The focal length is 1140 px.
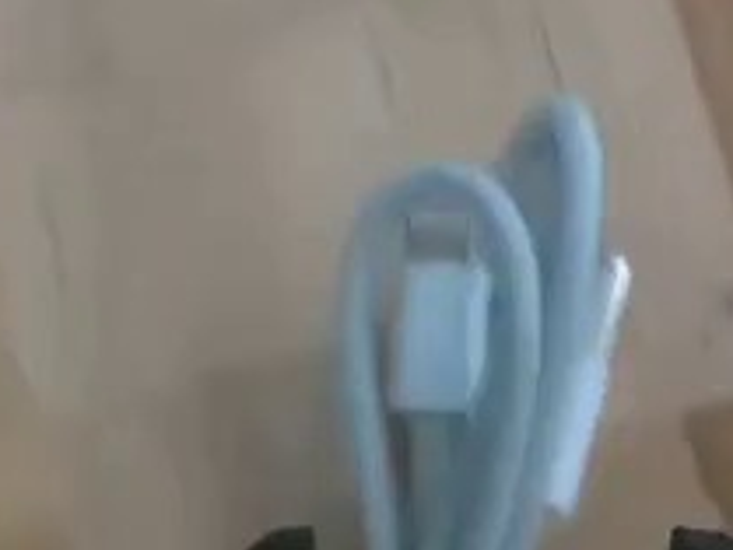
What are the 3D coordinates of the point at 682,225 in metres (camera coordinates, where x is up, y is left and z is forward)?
(0.006, -0.037, 0.134)

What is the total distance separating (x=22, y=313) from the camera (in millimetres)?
142

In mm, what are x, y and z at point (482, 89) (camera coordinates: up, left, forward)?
(22, -14, 140)

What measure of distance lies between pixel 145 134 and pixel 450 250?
1.67 inches

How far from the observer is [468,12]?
0.143 m

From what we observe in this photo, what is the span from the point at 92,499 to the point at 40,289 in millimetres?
27

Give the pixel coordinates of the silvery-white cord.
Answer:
(447,541)

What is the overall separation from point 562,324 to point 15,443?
67 mm

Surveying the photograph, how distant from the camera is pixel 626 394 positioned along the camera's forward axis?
131mm

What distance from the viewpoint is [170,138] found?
14.3 centimetres

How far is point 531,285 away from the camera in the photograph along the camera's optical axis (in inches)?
4.71

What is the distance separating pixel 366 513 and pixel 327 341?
23 mm

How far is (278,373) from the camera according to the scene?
136 mm

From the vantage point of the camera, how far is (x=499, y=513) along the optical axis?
11.8cm

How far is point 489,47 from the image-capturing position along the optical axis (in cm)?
14.1
